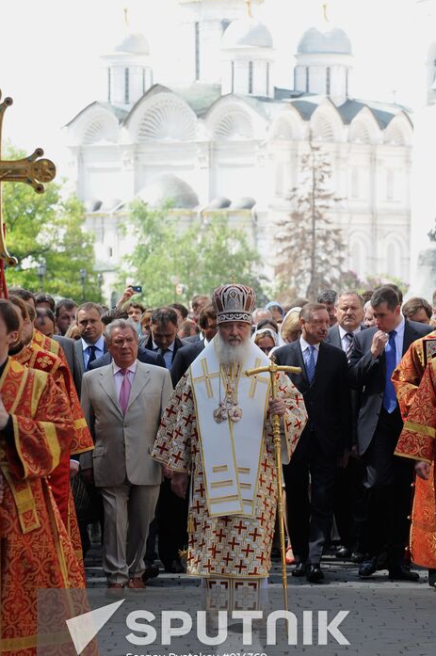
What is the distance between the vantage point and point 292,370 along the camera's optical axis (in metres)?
9.12

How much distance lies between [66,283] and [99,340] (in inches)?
2194

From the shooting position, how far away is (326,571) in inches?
478

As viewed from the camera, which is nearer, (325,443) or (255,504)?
(255,504)

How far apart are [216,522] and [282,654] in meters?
0.73

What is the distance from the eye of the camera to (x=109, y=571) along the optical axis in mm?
11068

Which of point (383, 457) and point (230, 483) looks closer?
point (230, 483)

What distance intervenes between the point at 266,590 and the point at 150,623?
705 millimetres

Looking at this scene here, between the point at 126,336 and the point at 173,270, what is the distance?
64174 mm

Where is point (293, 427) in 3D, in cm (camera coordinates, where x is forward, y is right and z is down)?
(938, 37, 49)

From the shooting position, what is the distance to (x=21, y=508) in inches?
293

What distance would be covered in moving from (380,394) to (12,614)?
4990 mm

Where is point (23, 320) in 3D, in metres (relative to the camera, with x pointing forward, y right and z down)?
(8.12, -0.83, -0.03)

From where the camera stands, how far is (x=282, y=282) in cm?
7503

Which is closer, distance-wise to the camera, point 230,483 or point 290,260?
point 230,483

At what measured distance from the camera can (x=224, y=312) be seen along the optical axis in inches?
372

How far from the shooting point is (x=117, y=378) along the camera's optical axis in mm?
11217

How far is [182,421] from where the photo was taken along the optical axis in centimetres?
952

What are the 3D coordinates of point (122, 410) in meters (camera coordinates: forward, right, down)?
(11.17, -0.55, 0.48)

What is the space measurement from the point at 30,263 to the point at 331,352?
58.4 metres

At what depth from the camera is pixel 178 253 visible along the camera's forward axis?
2990 inches

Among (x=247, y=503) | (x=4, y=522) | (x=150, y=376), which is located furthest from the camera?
(x=150, y=376)

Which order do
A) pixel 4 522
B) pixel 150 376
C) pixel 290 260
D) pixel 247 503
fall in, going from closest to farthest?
pixel 4 522 → pixel 247 503 → pixel 150 376 → pixel 290 260
